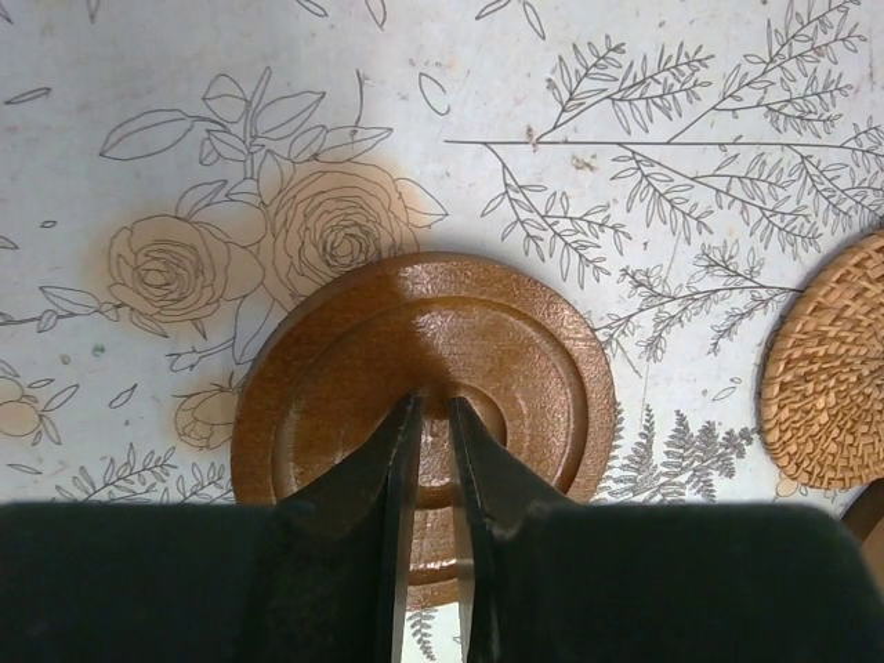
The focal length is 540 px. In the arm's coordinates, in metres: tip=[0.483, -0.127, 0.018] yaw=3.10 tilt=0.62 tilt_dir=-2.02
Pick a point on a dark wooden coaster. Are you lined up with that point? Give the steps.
Dark wooden coaster: at (416, 325)
Where the gripper would land if lowered straight down: (431, 405)
Gap right in the picture ≈ -0.004 m
Gap up in the picture ≈ 0.025 m
Picture right, in the arm's axes = (cos(yaw), sin(yaw)) = (cos(3.10), sin(3.10)) = (-0.999, 0.042)
Picture up, in the arm's axes = (-sin(yaw), cos(yaw)) = (-0.042, -0.999)
Move = gap right · picture right + gap up · picture up = -0.004 · (-0.999, 0.042) + 0.025 · (-0.042, -0.999) = (0.003, -0.025) m
New position = tip + move = (0.483, -0.127) + (0.003, -0.025) = (0.486, -0.152) m
Length of the move = √(0.003² + (-0.025)²) = 0.025 m
Lined up (within 0.02 m)? 0.025 ≥ 0.02, so no
